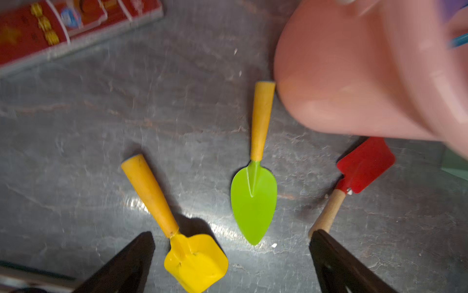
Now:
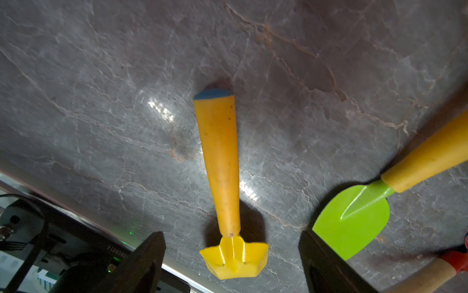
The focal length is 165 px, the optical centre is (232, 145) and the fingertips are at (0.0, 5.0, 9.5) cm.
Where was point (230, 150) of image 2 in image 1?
[147, 180]
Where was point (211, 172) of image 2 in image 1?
[142, 197]
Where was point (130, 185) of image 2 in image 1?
[103, 241]
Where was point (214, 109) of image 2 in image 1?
[130, 164]
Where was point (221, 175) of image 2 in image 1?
[147, 196]
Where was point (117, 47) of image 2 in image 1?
[77, 159]
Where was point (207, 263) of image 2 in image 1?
[173, 274]
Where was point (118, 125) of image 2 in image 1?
[86, 202]
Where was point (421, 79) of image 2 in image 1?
[231, 107]
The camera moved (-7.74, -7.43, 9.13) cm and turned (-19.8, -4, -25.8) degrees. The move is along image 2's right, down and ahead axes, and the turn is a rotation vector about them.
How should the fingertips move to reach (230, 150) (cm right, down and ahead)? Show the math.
Same point in image 1: (147, 180)
Lens distortion: small
Corrected for the turn = (147, 180) rotated by (19.8, 4, 25.8) degrees = (165, 86)
Parallax in x = 165 − 230 = -65 px
Pixels from centre = 165 − 232 = -67 px
Depth = (focal length × move right − pixels from centre × move ahead) / parallax = (165 × (-7.74) − (-67) × 9.13) / (-65) = (-1277.1 − (-611.71)) / (-65) = -665.39 / (-65) = 10.2 cm
Right of the camera = (x − centre x) × depth / focal length = (230 − 232) × 10.2 / 165 = -0.1 cm
Down from the camera = (y − centre y) × depth / focal length = (150 − 145) × 10.2 / 165 = 0.3 cm
From the fingertips = (right, down, depth) − fingertips = (-0.1, 0.3, 10.2) − (0.0, 5.0, 9.5) = (-0.1, -4.7, 0.7) cm
Between the fingers? no
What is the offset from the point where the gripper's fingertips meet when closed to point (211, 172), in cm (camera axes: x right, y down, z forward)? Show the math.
Same point in image 1: (142, 197)
Lens distortion: small
Corrected for the turn = (142, 197) rotated by (19.8, 4, 25.8) degrees = (156, 100)
Parallax in y = 100 − 172 = -72 px
Pixels from centre = 100 − 145 = -45 px
Depth = (focal length × move down − pixels from centre × move ahead) / parallax = (165 × (-7.43) − (-45) × 9.13) / (-72) = (-1225.95 − (-410.85)) / (-72) = -815.1 / (-72) = 11.3 cm
Right of the camera ≈ -1.4 cm
Down from the camera ≈ 1.7 cm
From the fingertips = (right, down, depth) − fingertips = (-1.4, 1.7, 11.3) − (0.0, 5.0, 9.5) = (-1.4, -3.3, 1.8) cm
Between the fingers? no
